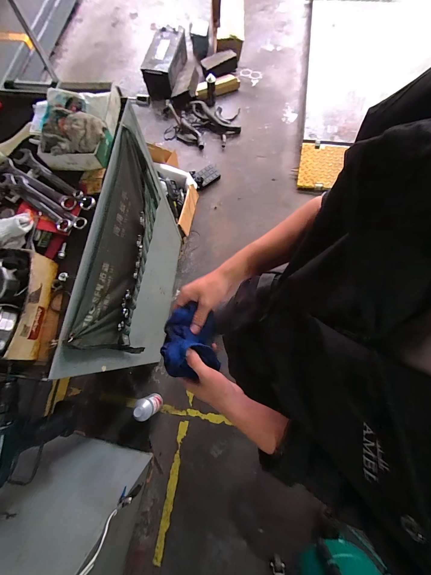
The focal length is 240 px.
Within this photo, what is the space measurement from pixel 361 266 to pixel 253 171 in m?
1.749

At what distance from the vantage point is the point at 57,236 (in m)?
0.527

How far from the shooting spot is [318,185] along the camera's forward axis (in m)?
1.651

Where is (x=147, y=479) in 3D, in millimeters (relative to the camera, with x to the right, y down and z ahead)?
(-347, 979, 1215)

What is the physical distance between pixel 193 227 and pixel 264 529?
1691 mm

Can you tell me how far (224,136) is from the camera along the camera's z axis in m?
1.831

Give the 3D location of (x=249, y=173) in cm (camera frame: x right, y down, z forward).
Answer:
(24.4, -82.1, 171.0)

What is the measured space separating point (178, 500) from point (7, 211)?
1.495 m

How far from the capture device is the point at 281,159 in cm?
176.3

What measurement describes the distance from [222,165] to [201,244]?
0.635m

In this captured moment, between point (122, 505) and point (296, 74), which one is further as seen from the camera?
point (296, 74)

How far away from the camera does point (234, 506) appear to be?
1237 millimetres

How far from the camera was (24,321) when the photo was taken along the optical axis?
1.392 feet

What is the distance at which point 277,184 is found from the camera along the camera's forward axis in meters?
1.681

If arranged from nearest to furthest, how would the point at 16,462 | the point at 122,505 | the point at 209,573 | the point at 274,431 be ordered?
the point at 274,431
the point at 16,462
the point at 122,505
the point at 209,573

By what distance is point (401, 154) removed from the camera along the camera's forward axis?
0.153 meters

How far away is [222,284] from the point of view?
17.20 inches

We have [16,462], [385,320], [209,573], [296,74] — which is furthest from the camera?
[296,74]

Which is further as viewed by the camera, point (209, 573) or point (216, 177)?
point (216, 177)

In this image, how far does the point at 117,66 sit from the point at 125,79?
0.093 m

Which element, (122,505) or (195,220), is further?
(195,220)

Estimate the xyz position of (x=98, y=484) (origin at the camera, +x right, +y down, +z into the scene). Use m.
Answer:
(-0.429, 0.719, 0.872)

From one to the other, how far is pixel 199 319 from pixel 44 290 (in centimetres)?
31.8
